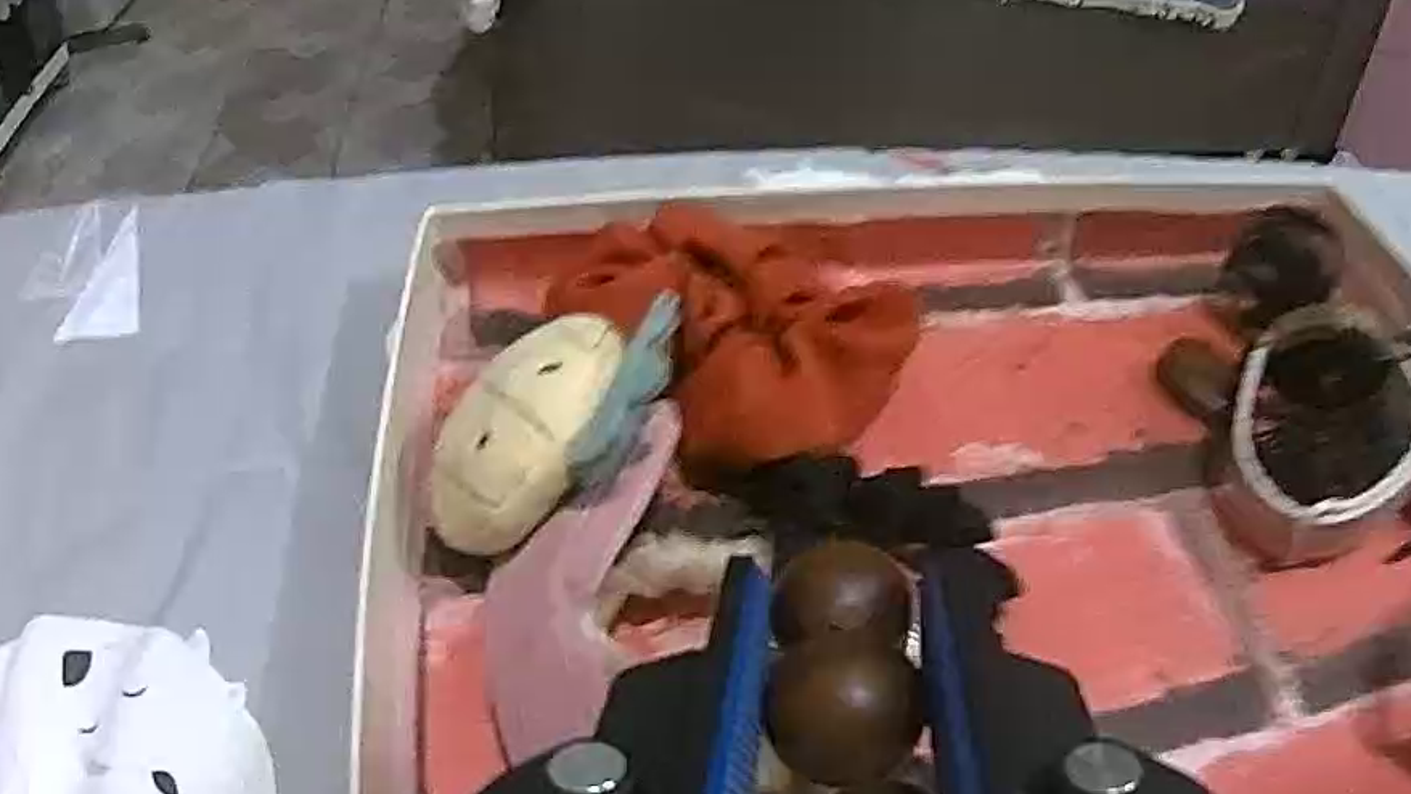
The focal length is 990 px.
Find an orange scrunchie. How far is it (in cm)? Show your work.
Pixel: (786, 365)
Endpoints: (574, 268), (877, 413)
Size in the image = sqrt((877 - 574)**2 + (413 - 268)**2) = 336 px
Physical size ~ 9.0 cm
Depth = focal length * physical size / size in the image = 990 * 9.0 / 336 = 26.5 cm
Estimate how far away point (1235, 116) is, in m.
1.81
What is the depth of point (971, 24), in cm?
153.6
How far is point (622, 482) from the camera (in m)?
0.21
